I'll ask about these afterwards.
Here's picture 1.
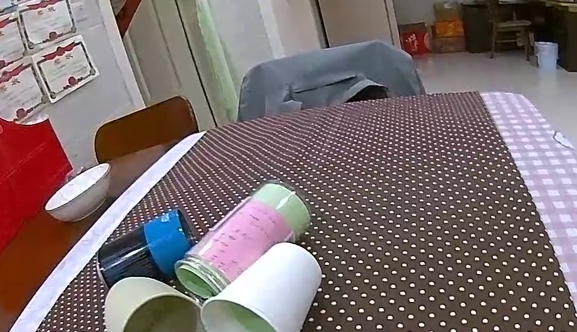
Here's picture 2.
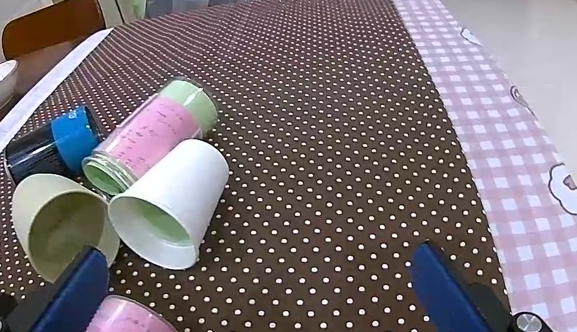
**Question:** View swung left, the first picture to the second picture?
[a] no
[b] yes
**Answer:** a

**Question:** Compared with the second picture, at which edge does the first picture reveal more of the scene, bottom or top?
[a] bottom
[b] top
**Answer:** b

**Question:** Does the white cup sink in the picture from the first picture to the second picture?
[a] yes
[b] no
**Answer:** b

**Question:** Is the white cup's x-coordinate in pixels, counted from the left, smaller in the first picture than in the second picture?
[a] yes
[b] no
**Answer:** b

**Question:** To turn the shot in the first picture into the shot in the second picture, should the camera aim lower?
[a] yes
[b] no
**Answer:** a

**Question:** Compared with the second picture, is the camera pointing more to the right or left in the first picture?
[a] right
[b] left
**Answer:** b

